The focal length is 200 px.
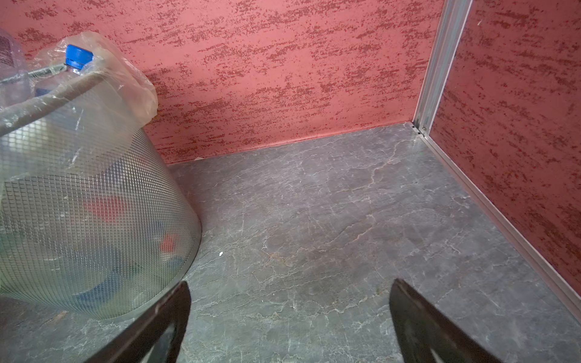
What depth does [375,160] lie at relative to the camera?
454 millimetres

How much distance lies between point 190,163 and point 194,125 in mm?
100

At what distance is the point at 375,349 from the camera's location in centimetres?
24.2

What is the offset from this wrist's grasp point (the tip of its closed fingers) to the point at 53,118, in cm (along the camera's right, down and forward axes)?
(-18.7, -9.4, 6.9)

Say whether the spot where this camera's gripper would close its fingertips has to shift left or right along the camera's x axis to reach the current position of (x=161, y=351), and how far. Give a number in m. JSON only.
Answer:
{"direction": "left", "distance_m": 0.048}

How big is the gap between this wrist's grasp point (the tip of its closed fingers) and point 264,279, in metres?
0.25

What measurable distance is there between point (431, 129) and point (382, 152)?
18.7 cm

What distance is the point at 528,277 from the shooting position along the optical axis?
26.4cm

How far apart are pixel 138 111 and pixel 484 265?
0.50 metres

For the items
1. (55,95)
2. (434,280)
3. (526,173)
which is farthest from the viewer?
(526,173)

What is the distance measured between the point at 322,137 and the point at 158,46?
425 millimetres

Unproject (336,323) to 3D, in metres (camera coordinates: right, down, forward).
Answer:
(0.065, 0.180, 0.266)

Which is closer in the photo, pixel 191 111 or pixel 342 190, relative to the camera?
pixel 342 190

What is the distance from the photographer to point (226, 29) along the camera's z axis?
15.87 inches

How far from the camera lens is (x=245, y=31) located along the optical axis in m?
0.41

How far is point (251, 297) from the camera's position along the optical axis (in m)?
0.31

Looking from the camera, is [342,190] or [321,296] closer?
[321,296]

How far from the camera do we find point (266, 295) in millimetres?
304

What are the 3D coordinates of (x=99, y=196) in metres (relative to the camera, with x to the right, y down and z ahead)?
(-0.199, 0.020, 0.216)

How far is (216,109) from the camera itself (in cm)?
51.2

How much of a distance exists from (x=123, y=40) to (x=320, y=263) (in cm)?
54.5

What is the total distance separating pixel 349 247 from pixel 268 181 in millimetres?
223

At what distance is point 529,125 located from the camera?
1.020 feet

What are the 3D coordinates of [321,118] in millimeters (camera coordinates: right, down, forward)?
(92, -144, 542)

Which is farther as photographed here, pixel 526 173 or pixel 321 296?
pixel 526 173

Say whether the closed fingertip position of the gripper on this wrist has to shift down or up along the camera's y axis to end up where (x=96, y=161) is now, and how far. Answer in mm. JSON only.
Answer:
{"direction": "up", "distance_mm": 64}

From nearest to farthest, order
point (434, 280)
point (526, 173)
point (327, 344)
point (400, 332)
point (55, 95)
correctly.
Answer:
point (400, 332) < point (55, 95) < point (327, 344) < point (434, 280) < point (526, 173)
